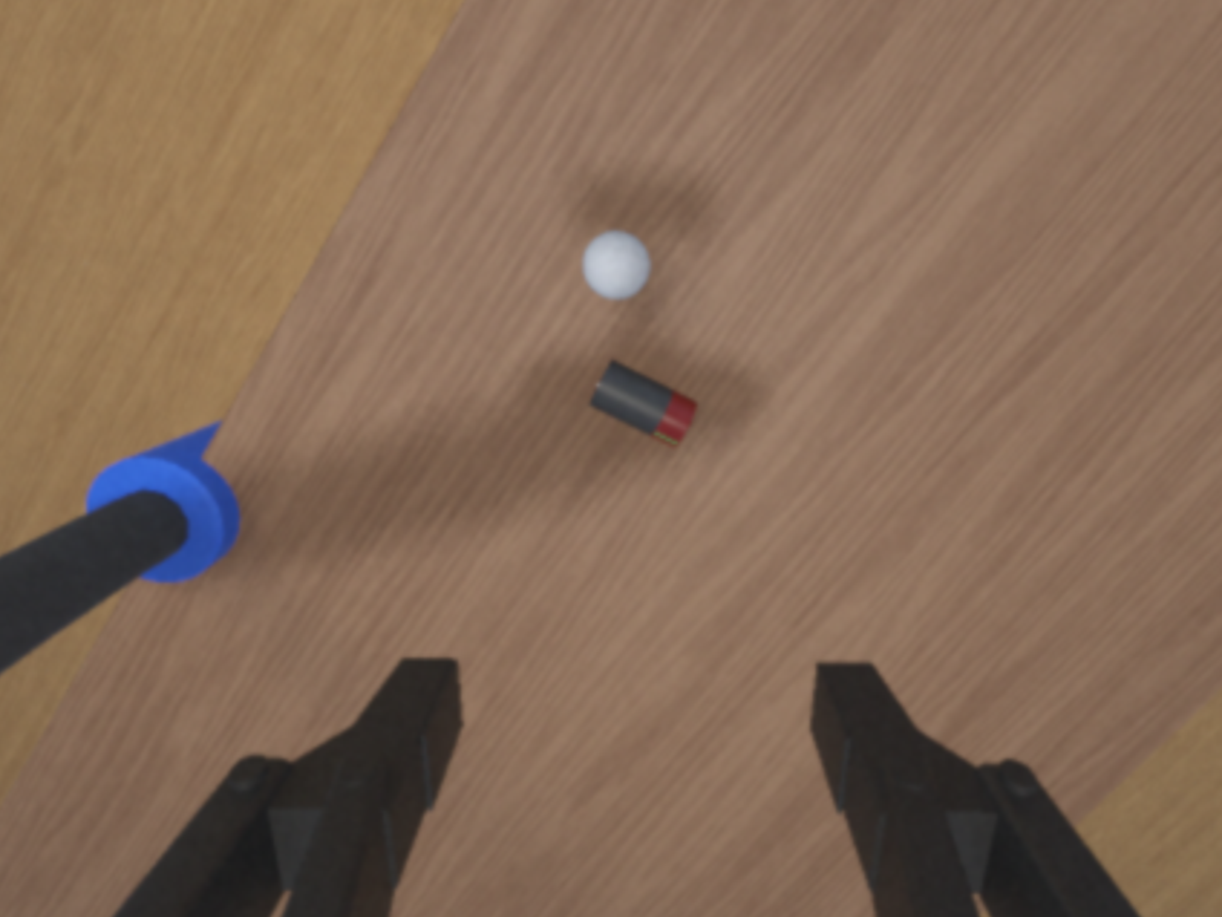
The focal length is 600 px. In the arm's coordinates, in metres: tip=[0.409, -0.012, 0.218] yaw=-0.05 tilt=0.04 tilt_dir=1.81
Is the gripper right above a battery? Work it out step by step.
Battery: pixel (644, 405)
Spot straight below the gripper: (648, 371)
Gap right in the image ≈ -0.002 m
Gap up in the image ≈ -0.014 m
Image right, in the arm's axes = (cos(yaw), sin(yaw)) = (cos(-0.05), sin(-0.05)) = (0.999, -0.050)
Image up, in the arm's axes = (-sin(yaw), cos(yaw)) = (0.050, 0.999)
Move = gap right × image right + gap up × image up = -0.002 × (0.999, -0.050) + (-0.014) × (0.050, 0.999) = (-0.003, -0.014) m
New position = tip + move = (0.409, -0.012) + (-0.003, -0.014) = (0.406, -0.026) m
Distance to move = √((-0.003)² + (-0.014)²) = 0.014 m
Lined up (within 0.02 m)? 0.014 < 0.02, so yes
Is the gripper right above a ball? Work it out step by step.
Ball: pixel (615, 263)
Spot straight below the gripper: (648, 371)
Gap right in the image ≈ -0.020 m
Gap up in the image ≈ 0.070 m
Image right, in the arm's axes = (cos(yaw), sin(yaw)) = (cos(-0.05), sin(-0.05)) = (0.999, -0.050)
Image up, in the arm's axes = (-sin(yaw), cos(yaw)) = (0.050, 0.999)
Move = gap right × image right + gap up × image up = -0.020 × (0.999, -0.050) + 0.070 × (0.050, 0.999) = (-0.016, 0.071) m
New position = tip + move = (0.409, -0.012) + (-0.016, 0.071) = (0.393, 0.059) m
Distance to move = √((-0.016)² + 0.071²) = 0.073 m
Lined up (within 0.02 m)? 0.073 ≥ 0.02, so no
